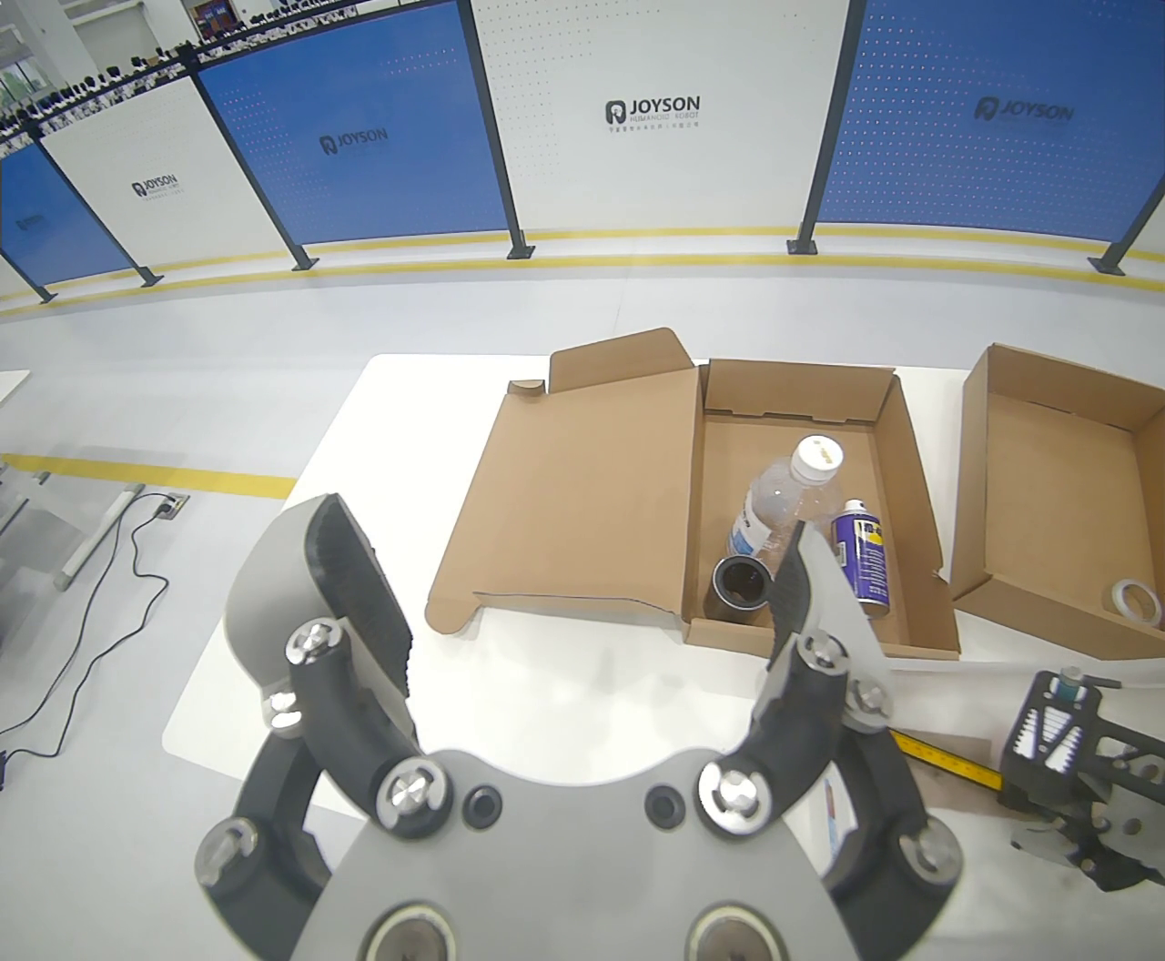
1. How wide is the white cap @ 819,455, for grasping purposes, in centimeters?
2.9cm
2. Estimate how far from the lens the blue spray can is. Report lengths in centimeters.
39.9cm
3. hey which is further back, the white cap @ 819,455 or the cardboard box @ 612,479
the cardboard box
